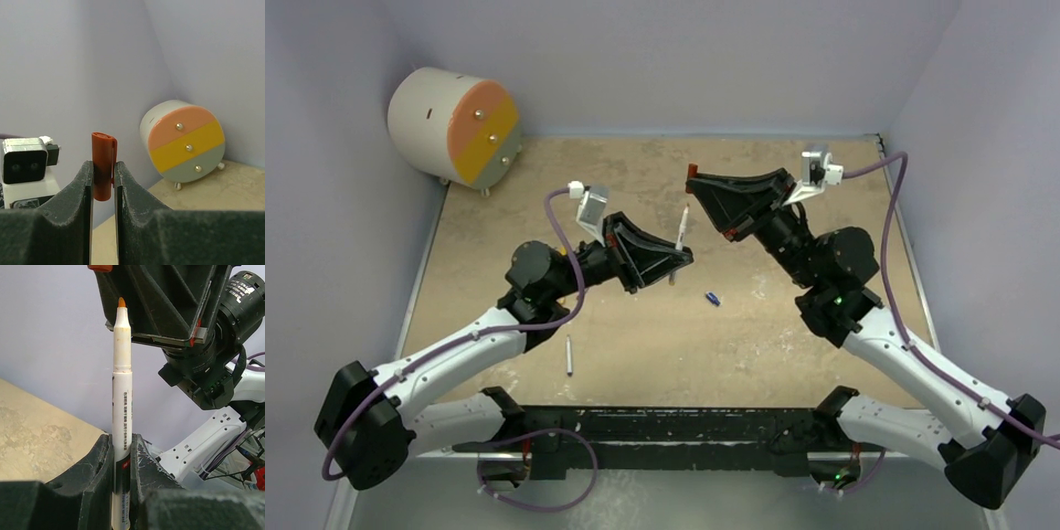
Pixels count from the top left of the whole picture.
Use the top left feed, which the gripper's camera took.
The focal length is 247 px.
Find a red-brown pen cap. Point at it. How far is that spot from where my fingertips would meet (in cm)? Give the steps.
Where the fingertips would meet: pixel (104, 166), depth ≈ 15.0 cm
Red-brown pen cap: pixel (102, 165), depth ≈ 14.4 cm
Forward = object depth − fingertip depth = 14.4 − 15.0 = -0.6 cm
Right of the fingertips ≈ -0.1 cm
Down from the fingertips ≈ -0.1 cm
Distance = √(forward² + right² + down²) = √((-0.6)² + (-0.1)² + (-0.1)²) = 0.6 cm
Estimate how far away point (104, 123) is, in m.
0.835
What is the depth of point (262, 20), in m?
0.549
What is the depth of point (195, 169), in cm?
76.4
